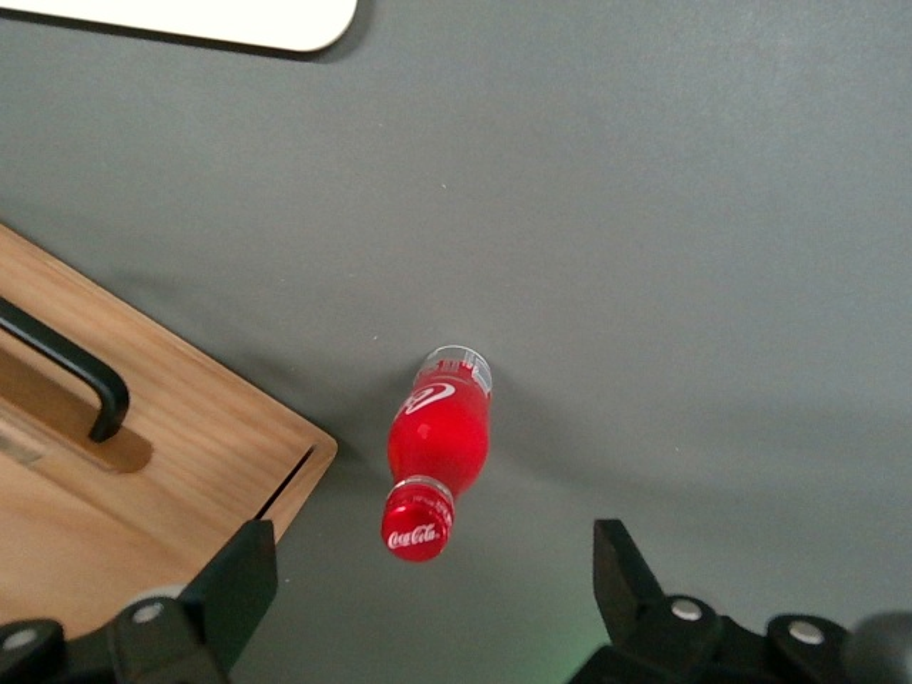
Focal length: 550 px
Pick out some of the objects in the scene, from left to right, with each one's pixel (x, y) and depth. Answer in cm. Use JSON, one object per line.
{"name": "wooden box", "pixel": [198, 452], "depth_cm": 30.0}
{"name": "red coca-cola bottle", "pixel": [438, 442], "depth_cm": 26.2}

